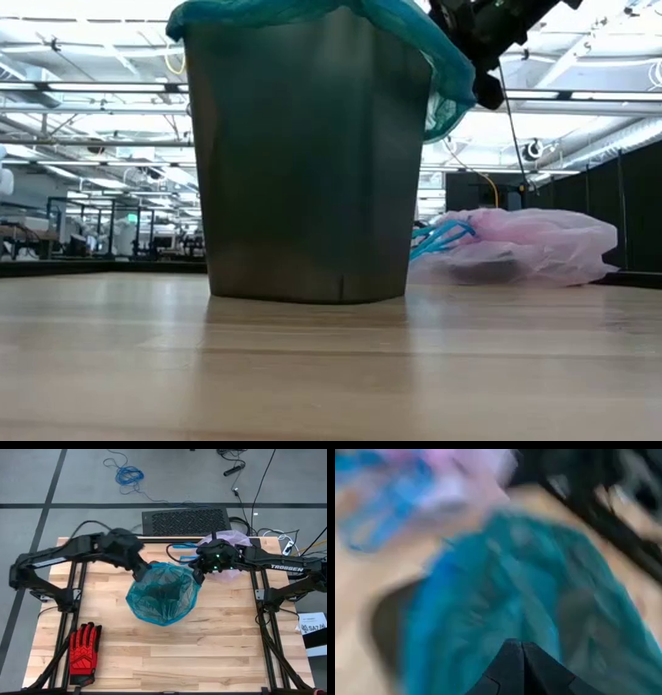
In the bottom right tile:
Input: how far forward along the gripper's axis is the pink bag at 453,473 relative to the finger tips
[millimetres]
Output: 375 mm
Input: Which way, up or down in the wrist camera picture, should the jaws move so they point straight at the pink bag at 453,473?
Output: up
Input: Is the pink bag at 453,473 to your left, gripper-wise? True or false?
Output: true
